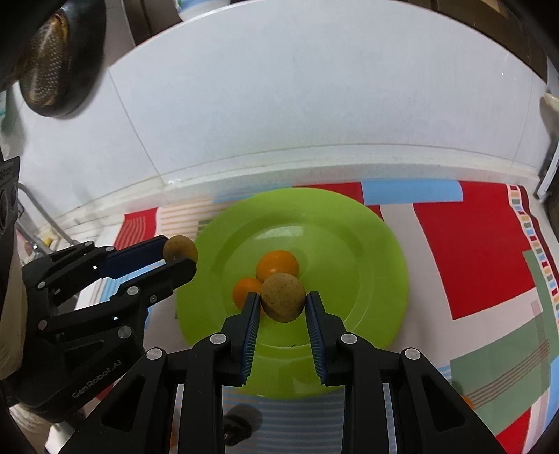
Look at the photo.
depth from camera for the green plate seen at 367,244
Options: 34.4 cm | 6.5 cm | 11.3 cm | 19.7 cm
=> 19.7 cm
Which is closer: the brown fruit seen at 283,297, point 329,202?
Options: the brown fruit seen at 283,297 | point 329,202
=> the brown fruit seen at 283,297
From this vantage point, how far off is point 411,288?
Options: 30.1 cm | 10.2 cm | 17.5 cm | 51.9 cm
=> 17.5 cm
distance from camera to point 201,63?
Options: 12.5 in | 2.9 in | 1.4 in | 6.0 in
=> 6.0 in
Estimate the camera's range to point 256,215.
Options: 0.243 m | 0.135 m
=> 0.243 m
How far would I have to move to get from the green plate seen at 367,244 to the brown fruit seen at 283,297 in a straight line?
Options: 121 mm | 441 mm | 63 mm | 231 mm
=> 121 mm
